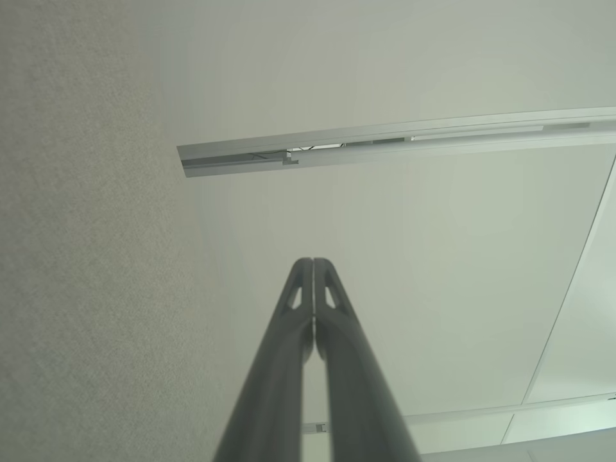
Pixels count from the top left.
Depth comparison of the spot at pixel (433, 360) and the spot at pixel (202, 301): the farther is the spot at pixel (433, 360).
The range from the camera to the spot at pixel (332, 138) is 68 cm.
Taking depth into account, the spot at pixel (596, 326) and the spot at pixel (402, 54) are 106 cm apart.
